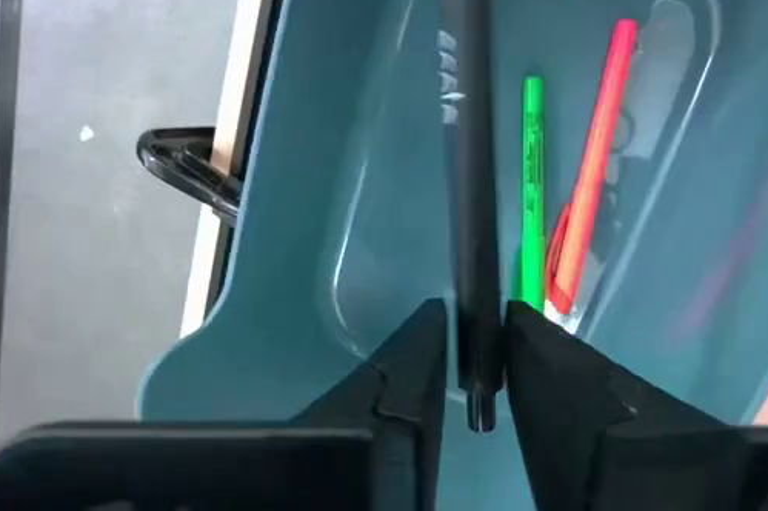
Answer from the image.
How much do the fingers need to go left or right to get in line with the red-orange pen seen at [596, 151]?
2.5 in right
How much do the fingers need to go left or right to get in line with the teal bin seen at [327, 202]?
2.7 in left
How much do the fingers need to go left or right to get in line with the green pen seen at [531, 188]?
1.4 in right
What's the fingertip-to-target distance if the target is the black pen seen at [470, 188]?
1.2 in
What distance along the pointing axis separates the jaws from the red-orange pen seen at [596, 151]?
5.5 in
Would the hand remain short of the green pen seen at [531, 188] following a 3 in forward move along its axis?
yes
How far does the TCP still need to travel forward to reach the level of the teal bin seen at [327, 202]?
6.2 in
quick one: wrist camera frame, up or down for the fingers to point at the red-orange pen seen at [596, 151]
up
